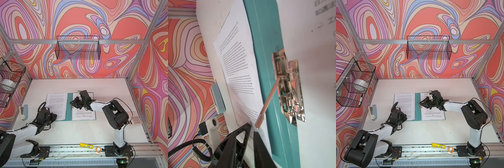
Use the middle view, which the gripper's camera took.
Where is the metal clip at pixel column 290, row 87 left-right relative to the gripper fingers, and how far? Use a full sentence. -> I need to move sideways to line up with the metal clip at pixel column 290, row 87, and the move is 6.0 cm to the right.
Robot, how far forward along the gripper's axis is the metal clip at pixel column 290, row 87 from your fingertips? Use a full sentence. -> The metal clip at pixel column 290, row 87 lies ahead of the gripper tips, along the gripper axis, by 4.1 cm.
